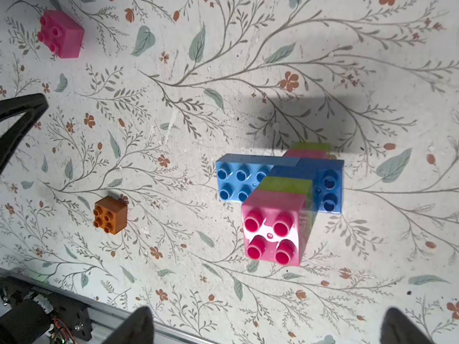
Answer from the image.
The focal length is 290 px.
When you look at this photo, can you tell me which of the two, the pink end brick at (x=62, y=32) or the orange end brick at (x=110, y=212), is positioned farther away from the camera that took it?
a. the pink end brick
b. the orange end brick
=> b
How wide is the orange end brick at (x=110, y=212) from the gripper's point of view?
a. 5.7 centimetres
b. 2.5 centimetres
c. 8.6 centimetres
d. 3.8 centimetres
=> d
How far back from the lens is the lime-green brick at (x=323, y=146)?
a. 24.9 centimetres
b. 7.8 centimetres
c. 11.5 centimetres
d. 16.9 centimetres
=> a
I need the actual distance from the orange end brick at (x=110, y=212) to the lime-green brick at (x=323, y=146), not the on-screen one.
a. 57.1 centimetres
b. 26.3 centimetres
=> b
